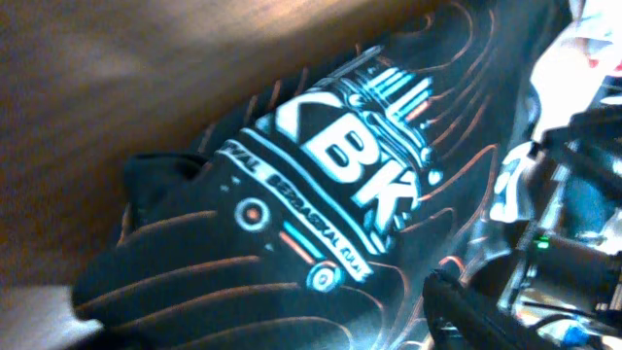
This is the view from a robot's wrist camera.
Q1. in the picture how much farther away pixel (354, 44) is than pixel (41, 198)
Measure in cm.
A1. about 5 centimetres

Q2. If I'm looking through this camera, how far away is pixel (53, 217), in cm?
A2. about 7 centimetres

Q3. How far do you reckon pixel (41, 198) is from pixel (65, 53), in cm?
A3. about 3 centimetres

Q4. Depth to pixel (102, 232), please. Measure in cm.
A4. about 7 centimetres

